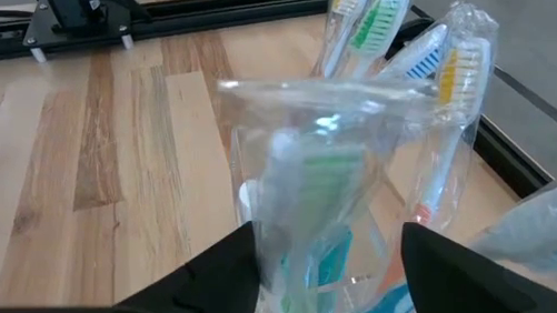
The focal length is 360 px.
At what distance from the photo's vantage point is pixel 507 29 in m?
2.380

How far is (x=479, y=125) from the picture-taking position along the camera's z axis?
1.119ft

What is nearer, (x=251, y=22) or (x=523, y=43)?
(x=251, y=22)

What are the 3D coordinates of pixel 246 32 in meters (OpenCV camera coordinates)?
(-0.045, -0.174, 0.521)

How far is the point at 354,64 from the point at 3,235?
0.292 m

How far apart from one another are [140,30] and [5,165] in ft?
0.822

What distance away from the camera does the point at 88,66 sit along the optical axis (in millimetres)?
464

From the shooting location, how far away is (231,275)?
0.073 metres

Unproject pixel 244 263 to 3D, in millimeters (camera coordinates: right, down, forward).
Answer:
(-8, 24, 81)

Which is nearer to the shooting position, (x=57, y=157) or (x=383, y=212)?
(x=383, y=212)

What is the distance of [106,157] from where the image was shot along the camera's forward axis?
347 mm

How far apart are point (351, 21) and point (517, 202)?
0.214m

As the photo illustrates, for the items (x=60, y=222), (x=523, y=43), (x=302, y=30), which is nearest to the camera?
(x=60, y=222)

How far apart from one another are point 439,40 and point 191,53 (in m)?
0.376

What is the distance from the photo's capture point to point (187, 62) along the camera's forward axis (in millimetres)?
467

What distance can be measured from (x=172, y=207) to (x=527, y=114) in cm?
198.1

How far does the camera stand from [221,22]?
1.750 feet

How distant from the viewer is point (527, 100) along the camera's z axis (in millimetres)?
1825

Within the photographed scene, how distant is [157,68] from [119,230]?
0.240 m

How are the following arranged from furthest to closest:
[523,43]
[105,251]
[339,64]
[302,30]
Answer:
1. [523,43]
2. [302,30]
3. [105,251]
4. [339,64]

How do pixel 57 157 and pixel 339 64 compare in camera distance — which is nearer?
pixel 339 64

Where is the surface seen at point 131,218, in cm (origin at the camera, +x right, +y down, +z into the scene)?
(-11.8, 5.0, 29.4)

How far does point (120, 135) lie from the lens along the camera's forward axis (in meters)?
0.368
